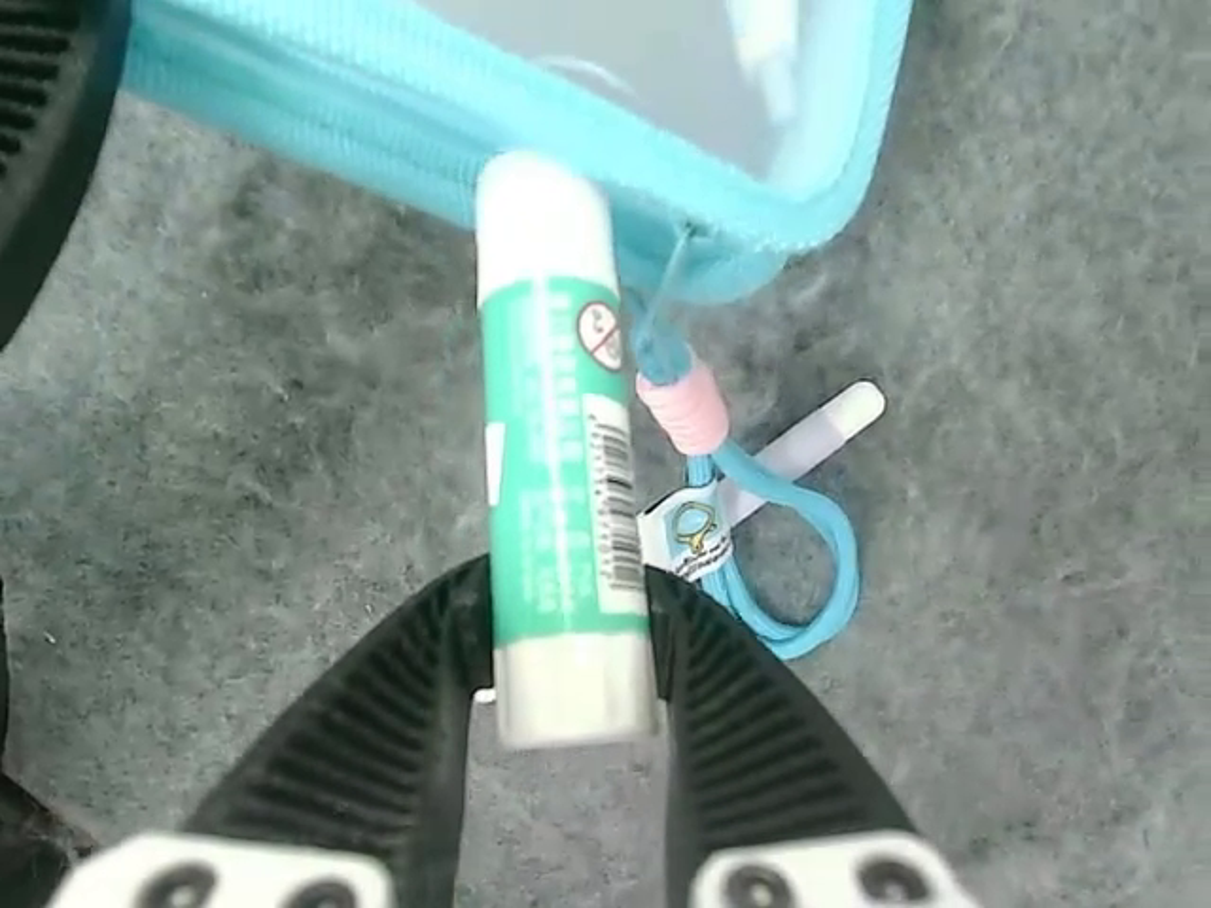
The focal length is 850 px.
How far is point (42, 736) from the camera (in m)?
0.26
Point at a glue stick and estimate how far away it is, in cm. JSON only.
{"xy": [570, 600], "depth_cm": 11.2}
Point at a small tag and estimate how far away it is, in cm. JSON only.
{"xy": [684, 528], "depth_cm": 24.0}
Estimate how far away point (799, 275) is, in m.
0.23
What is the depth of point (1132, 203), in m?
0.23
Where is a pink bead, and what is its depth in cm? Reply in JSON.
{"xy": [687, 407], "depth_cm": 20.2}
